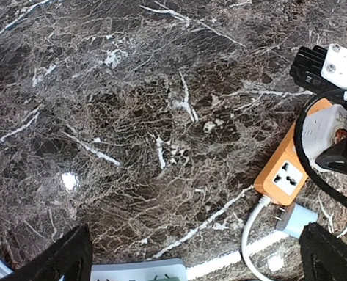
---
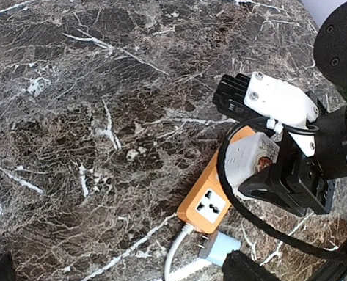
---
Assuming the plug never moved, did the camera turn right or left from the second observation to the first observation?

left

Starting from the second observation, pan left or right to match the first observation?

left

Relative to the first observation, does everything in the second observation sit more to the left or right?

left

